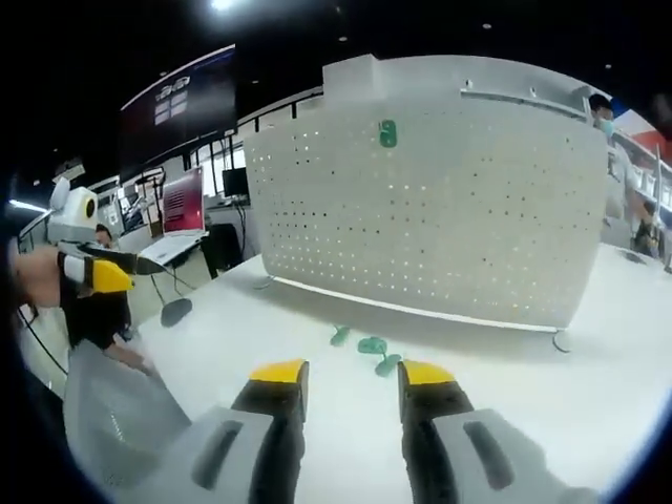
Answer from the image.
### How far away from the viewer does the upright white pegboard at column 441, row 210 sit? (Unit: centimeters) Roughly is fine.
About 31 cm from the camera.

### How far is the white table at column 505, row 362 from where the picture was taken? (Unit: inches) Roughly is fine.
The depth is 10 in.

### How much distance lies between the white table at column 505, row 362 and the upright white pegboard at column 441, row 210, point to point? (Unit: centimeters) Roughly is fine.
Somewhere around 26 cm.

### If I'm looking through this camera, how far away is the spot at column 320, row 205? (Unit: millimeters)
About 402 mm from the camera.

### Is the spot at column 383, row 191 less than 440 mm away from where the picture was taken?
Yes.

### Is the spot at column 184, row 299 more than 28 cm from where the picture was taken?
Yes.

